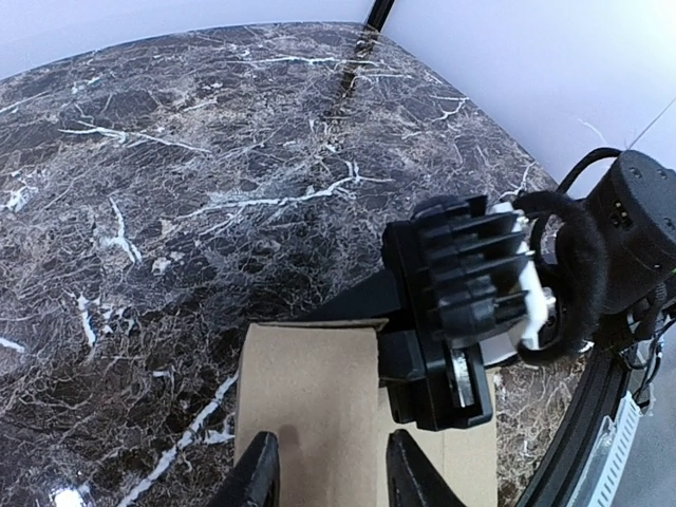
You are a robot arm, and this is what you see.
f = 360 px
Operator: How far does the TCP still need to travel forward to reach the level of the paper box at (312,391) in mm? Just the number.
Robot: 28
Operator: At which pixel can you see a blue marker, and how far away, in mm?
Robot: Not found.
